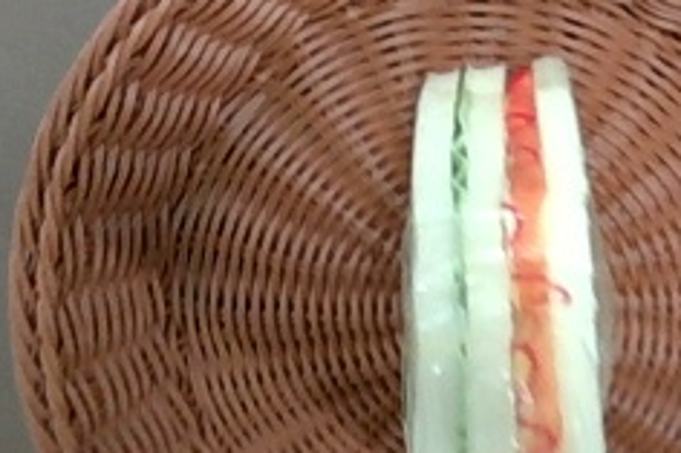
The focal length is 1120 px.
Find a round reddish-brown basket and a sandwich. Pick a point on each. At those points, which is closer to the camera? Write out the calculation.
Round reddish-brown basket: pixel (206, 139), depth ~ 37.8 cm
Sandwich: pixel (503, 315), depth ~ 30.2 cm
Comparison: 30.2 < 37.8
Answer: sandwich
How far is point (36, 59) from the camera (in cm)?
38.1
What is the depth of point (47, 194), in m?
0.337
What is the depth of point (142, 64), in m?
0.336
